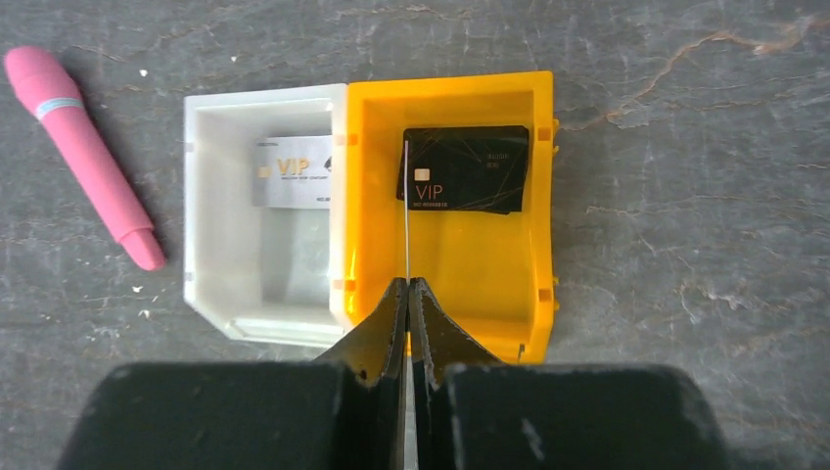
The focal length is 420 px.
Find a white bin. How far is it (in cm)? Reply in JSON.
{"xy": [263, 252], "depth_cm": 35.8}
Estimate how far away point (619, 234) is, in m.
0.294
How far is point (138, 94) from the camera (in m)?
0.391
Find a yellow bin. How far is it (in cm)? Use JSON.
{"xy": [480, 252], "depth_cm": 31.1}
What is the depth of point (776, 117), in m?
0.270
